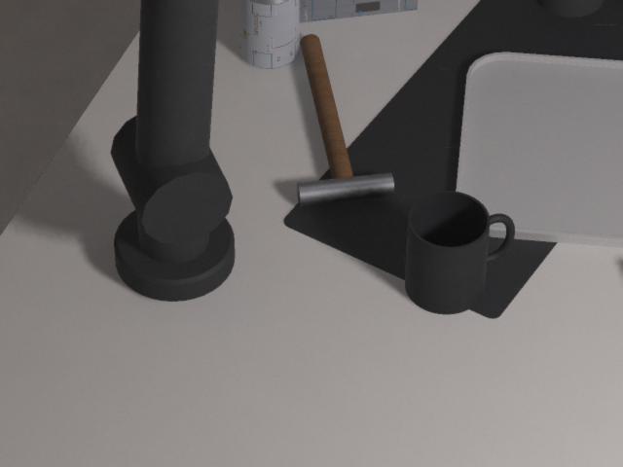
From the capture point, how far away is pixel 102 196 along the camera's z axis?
281.7 centimetres

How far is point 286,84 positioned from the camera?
2.96m

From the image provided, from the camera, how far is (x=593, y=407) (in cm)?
259.8

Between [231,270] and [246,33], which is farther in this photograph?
[246,33]

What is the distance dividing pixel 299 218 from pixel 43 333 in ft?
1.09

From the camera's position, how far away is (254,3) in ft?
9.51

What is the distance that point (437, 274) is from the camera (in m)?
2.65

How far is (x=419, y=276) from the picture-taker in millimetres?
2664

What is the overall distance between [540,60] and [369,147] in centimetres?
26.0

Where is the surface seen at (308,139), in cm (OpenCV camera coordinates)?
(-0.4, -11.2, 288.6)

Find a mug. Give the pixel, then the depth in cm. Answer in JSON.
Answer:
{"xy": [450, 251], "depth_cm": 261.7}

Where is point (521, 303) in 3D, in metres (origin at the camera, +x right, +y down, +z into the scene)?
(0.234, 0.077, 2.703)

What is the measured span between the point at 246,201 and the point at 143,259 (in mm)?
172

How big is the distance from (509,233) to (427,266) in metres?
0.11

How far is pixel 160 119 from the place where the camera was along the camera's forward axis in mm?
2545

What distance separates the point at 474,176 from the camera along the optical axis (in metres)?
2.84

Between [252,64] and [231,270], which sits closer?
[231,270]

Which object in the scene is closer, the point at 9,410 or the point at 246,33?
the point at 9,410
